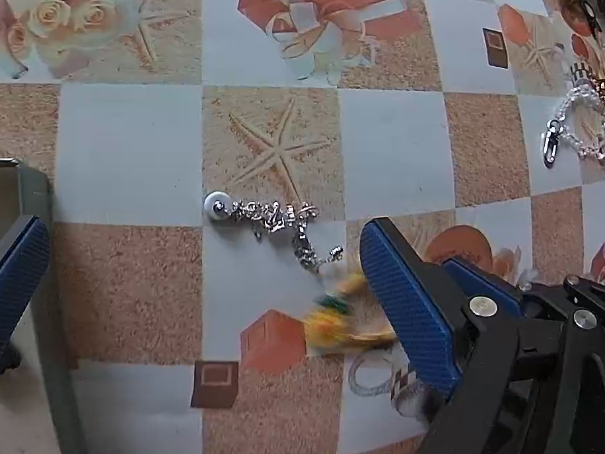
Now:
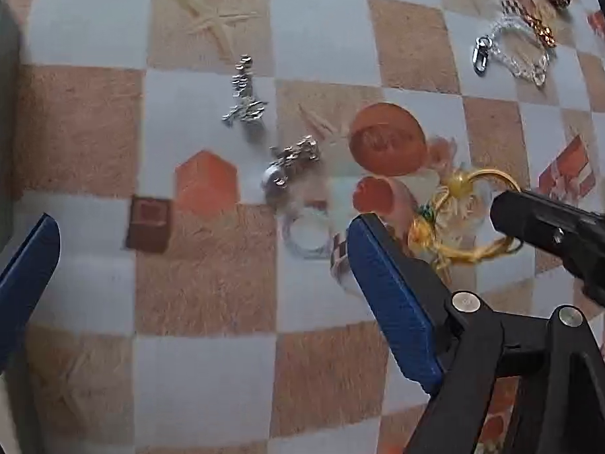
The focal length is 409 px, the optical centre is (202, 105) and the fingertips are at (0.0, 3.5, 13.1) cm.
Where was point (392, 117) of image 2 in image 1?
[463, 240]
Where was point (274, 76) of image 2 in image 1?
[345, 219]
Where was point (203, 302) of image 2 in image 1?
[268, 444]
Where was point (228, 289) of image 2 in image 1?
[293, 431]
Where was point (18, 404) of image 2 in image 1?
out of view
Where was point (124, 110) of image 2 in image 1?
[182, 275]
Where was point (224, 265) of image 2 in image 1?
[290, 412]
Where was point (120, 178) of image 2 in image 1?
[183, 346]
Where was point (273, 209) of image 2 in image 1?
[339, 358]
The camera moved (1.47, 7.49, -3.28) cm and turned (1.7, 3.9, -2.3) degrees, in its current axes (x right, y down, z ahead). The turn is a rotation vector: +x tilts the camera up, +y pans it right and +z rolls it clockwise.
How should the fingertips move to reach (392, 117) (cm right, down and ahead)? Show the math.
Match in image 1: (463, 240)
Lens distortion: too large to triangulate
Depth by eye ≈ 21.4 cm
Right of the camera ≈ 10.8 cm
Down from the camera ≈ 0.7 cm
From the fingertips = (right, down, depth) - fingertips = (10.8, 0.7, 21.4) - (0.0, 3.5, 13.1) = (10.8, -2.8, 8.3) cm
Between the fingers? no
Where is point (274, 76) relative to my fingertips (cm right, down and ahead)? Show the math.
Match in image 1: (345, 219)
Lens distortion: significant, but it mostly cancels in the depth
Corrected for the turn = (345, 219) rotated by (-1.7, -3.9, 2.3) degrees = (311, 235)
Shift in y = 235 - 76 = 159 px
Pixels from centre = 235 - 105 = 130 px
Depth = (focal length · move down - pixels from centre · move ahead) / shift = (409 · 7.49 - 130 · (-3.28)) / 159 = (3063.41 - (-426.4)) / 159 = 3489.81 / 159 = 21.9 cm
Right of the camera = (x - centre x) · depth / focal length = (274 - 202) · 21.9 / 409 = 3.9 cm
Down from the camera = (y - centre y) · depth / focal length = (76 - 105) · 21.9 / 409 = -1.6 cm
From the fingertips = (right, down, depth) - fingertips = (3.9, -1.6, 21.9) - (0.0, 3.5, 13.1) = (3.9, -5.1, 8.8) cm
Between the fingers? no
